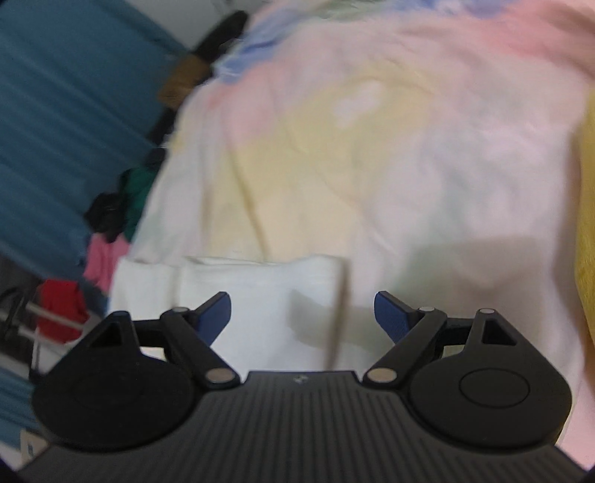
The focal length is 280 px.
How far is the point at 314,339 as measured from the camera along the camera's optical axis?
0.612ft

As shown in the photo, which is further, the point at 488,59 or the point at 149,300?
the point at 149,300

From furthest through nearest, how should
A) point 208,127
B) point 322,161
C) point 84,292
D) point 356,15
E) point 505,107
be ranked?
point 84,292
point 208,127
point 356,15
point 322,161
point 505,107

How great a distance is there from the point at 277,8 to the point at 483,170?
2.238 feet

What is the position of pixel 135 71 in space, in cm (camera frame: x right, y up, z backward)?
(-99.9, 96.7, -120.2)

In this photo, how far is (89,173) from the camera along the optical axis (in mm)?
1178

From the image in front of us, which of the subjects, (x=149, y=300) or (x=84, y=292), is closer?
(x=149, y=300)

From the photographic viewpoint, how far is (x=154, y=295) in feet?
1.131

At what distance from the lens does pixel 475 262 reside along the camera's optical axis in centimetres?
15.2

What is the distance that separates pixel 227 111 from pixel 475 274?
1.441 feet

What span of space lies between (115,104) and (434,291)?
1733 millimetres

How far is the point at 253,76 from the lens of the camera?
45.7 centimetres

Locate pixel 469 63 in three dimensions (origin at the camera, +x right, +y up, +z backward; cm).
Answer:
(15.8, 16.3, -19.1)

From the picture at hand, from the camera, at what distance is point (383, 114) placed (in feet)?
0.744

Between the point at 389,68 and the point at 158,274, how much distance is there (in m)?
0.397

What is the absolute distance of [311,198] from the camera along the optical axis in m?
0.247

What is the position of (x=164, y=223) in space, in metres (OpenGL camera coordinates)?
(-0.238, 0.018, -0.428)

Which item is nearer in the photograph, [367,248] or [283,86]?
[367,248]

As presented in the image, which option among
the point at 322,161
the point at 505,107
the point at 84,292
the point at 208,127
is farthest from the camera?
the point at 84,292

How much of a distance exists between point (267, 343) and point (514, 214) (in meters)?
0.205

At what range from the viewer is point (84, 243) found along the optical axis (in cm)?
115.9

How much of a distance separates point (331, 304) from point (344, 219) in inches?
2.67

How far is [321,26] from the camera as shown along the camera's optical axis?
1.222ft
